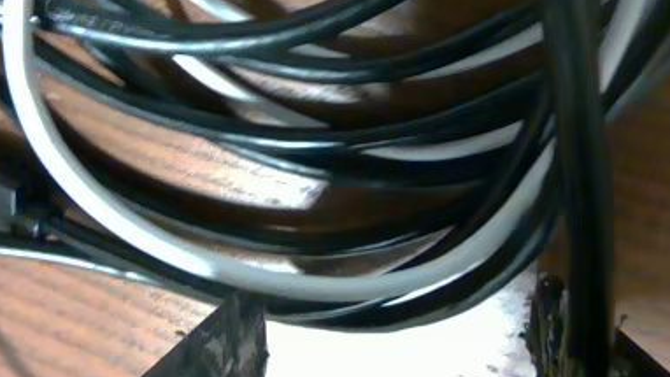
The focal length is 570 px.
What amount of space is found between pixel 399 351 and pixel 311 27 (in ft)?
0.216

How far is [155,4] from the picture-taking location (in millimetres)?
104

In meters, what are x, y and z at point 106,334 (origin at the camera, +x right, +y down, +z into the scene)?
(-0.051, 0.032, 0.136)

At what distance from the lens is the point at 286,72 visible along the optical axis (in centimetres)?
9.3

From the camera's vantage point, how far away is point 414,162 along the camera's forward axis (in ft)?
0.319

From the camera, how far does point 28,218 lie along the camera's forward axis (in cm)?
12.6

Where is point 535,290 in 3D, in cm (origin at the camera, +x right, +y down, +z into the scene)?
(3.4, 1.7, 9.5)

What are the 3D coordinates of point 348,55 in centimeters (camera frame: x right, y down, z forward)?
(0.2, -2.3, 9.6)

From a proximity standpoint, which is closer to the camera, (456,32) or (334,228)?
(456,32)

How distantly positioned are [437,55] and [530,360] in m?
0.060

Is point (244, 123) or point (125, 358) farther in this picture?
point (125, 358)

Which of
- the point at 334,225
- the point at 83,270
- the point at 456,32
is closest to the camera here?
the point at 456,32

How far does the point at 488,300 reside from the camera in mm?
104

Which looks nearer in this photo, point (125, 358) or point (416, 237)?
point (416, 237)

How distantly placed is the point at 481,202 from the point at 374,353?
0.041 m

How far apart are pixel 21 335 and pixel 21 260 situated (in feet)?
0.069

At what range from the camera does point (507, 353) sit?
0.351ft

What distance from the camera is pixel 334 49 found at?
9.6 cm

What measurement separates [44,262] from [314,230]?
0.062 meters

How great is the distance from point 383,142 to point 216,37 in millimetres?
32

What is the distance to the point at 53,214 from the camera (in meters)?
0.126

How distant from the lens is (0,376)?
0.152 meters

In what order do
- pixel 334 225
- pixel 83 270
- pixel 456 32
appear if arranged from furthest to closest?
1. pixel 83 270
2. pixel 334 225
3. pixel 456 32
